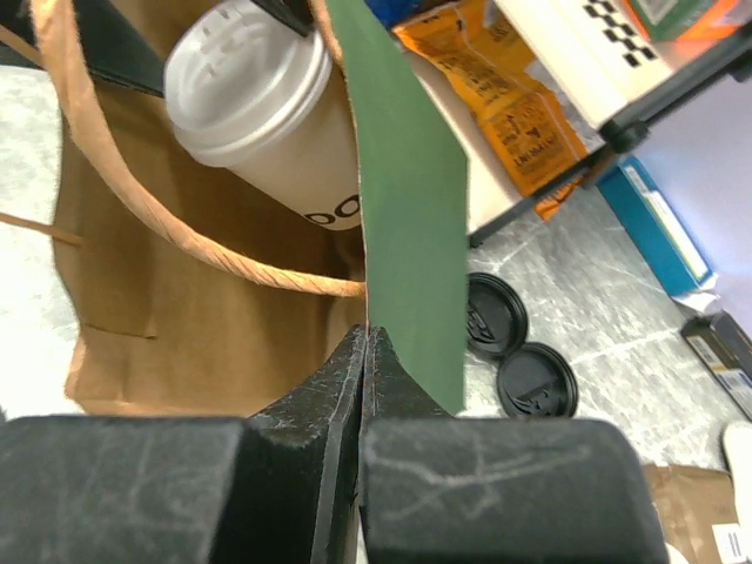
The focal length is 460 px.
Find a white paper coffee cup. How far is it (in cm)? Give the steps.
Location: (256, 96)
Edge pixels: (243, 179), (319, 34)
Size in pixels = sqrt((319 - 243)^2 + (179 - 34)^2) = 164 px
Physical size: about 7.6 cm
Distance from the camera = focal length * physical size / size in pixels = 460 * 7.6 / 164 = 21.3 cm
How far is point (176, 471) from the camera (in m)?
0.031
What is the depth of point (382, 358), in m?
0.112
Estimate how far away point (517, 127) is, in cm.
50.7
